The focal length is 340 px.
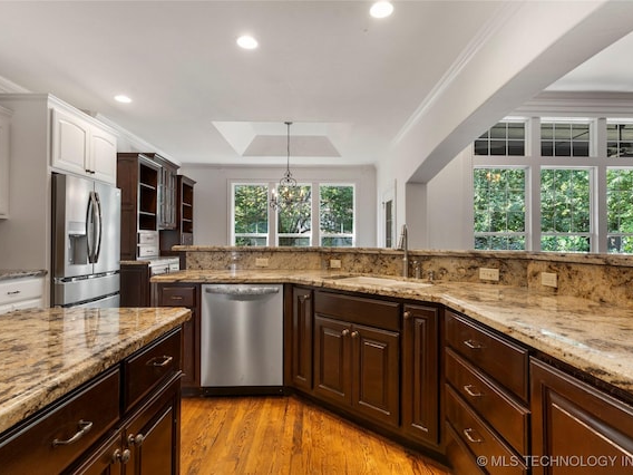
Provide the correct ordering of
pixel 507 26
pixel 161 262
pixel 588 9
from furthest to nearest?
1. pixel 161 262
2. pixel 507 26
3. pixel 588 9

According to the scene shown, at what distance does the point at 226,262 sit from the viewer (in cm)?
328

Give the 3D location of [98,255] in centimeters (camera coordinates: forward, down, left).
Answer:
(340, 18, 214)

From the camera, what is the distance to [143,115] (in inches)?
165

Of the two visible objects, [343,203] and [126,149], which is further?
[343,203]

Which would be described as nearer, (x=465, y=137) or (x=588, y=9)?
(x=588, y=9)

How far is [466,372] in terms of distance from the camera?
1.51m

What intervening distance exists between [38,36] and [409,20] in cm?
267

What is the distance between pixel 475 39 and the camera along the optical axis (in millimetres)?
2450

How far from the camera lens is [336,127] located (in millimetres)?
5268

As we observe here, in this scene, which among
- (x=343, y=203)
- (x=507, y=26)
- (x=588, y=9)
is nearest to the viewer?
(x=588, y=9)

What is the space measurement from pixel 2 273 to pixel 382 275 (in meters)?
2.87

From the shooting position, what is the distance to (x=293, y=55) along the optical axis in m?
2.75

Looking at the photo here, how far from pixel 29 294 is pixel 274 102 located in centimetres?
283

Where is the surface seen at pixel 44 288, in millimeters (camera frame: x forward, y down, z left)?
(2926, 427, 2289)

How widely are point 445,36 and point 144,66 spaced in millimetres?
2452

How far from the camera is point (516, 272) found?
2.05 m

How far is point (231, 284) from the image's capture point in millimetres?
2623

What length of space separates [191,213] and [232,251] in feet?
13.4

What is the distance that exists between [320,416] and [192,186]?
574 cm

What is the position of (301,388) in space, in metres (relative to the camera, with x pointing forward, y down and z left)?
(2.53, 1.12, 0.11)

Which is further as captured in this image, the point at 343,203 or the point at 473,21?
the point at 343,203

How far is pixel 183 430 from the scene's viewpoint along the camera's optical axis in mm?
2157
